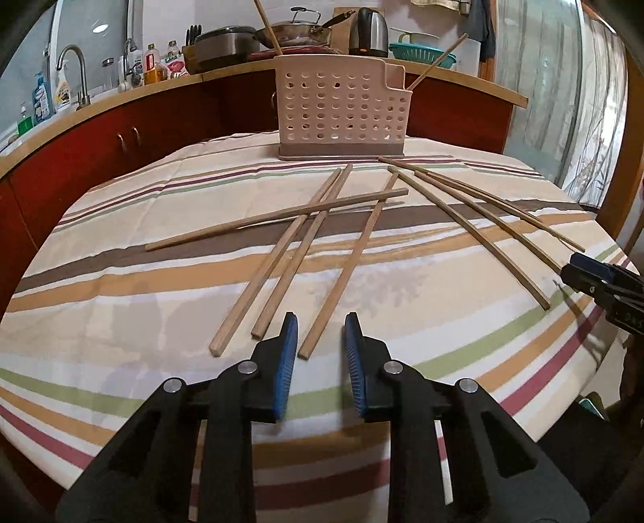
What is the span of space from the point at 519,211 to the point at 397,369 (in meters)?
0.28

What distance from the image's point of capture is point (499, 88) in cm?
44.1

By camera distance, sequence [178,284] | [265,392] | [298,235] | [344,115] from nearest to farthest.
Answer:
[265,392], [178,284], [298,235], [344,115]

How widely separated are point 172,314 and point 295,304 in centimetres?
7.8

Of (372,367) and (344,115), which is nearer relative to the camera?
(372,367)

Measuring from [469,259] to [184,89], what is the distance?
3.205ft

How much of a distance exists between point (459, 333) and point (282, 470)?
11.8 centimetres

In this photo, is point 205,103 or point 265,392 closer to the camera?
point 265,392

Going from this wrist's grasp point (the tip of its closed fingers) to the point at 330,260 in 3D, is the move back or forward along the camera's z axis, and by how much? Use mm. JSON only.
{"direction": "forward", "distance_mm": 39}

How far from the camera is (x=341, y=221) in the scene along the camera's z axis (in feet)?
0.67

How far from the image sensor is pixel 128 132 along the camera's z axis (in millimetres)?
489

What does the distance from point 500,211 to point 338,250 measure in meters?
0.21

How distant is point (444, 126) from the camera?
0.60 metres

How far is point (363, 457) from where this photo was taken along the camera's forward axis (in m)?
0.08

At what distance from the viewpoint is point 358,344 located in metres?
0.09

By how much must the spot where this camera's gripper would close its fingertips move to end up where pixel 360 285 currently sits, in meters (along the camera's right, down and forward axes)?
(0.024, -0.019, 0.023)

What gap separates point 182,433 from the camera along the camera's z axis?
0.154 ft

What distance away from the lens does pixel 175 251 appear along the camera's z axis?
174 millimetres

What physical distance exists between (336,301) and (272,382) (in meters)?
0.08

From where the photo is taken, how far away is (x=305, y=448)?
8.3 cm

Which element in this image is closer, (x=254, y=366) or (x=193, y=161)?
(x=254, y=366)

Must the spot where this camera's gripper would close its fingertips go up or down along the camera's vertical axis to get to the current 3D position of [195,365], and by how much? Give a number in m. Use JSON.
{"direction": "down", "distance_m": 0.020}

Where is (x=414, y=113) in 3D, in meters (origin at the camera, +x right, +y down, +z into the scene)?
(0.271, -0.432, 0.607)

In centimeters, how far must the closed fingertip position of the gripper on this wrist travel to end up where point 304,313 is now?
1.3

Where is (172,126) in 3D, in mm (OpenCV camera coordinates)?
(-520, -462, 655)

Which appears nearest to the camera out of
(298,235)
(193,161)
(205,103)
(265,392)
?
(265,392)

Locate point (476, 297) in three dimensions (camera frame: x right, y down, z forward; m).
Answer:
(0.104, 0.026, 0.144)
